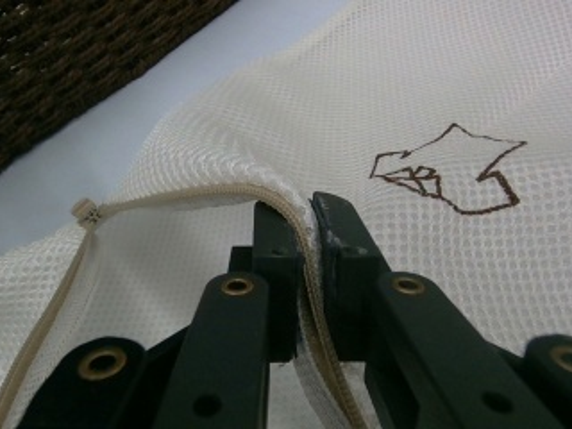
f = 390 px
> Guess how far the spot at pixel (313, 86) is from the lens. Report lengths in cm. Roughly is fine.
The depth is 24 cm.
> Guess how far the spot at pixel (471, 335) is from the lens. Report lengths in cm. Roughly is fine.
The depth is 6 cm.
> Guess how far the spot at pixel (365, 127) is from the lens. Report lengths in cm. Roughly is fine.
The depth is 22 cm.
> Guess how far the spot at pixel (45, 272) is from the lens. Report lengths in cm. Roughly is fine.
The depth is 16 cm.
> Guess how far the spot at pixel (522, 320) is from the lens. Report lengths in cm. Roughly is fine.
The depth is 14 cm.
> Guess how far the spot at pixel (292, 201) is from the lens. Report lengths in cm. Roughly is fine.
The depth is 10 cm.
